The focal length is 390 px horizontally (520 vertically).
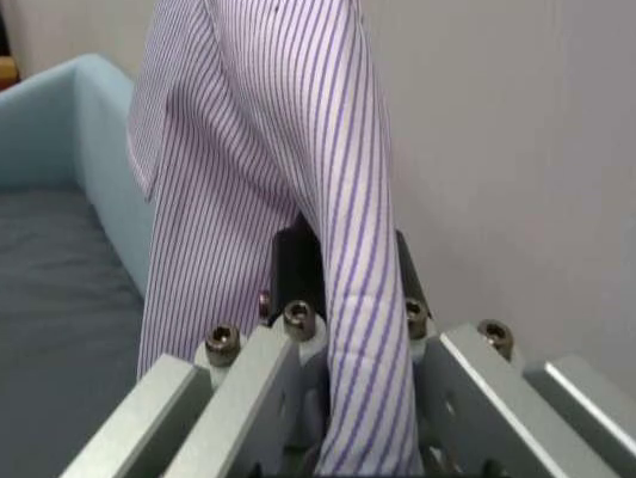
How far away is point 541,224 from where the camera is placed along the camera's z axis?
437mm

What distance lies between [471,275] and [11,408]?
2.866ft

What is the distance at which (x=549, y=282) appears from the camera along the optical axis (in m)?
0.440

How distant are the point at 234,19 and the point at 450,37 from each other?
0.410m

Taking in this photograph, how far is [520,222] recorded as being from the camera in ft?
1.481

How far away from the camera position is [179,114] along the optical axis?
0.502 ft

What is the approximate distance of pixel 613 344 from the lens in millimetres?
409

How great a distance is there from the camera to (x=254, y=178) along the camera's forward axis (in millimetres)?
147

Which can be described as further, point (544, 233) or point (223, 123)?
point (544, 233)

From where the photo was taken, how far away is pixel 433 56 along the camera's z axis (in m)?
0.491

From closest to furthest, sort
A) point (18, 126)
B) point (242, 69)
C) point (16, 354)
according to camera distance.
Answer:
point (242, 69) < point (16, 354) < point (18, 126)

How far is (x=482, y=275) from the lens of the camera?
0.490 m

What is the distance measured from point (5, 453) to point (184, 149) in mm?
814

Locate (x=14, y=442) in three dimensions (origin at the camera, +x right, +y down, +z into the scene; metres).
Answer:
(-0.575, 0.290, 0.699)

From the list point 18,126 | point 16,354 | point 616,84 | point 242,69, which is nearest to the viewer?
point 242,69

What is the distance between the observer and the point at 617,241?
0.395m

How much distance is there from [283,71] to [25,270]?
1192mm

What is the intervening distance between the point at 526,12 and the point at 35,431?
0.931 m

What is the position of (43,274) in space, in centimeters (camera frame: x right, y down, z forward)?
(-73.4, 7.1, 98.7)

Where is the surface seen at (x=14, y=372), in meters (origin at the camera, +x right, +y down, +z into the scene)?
(-0.653, 0.215, 0.792)

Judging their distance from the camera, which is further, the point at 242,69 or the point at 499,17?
the point at 499,17

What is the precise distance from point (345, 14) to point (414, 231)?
458mm

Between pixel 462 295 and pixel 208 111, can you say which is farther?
pixel 462 295
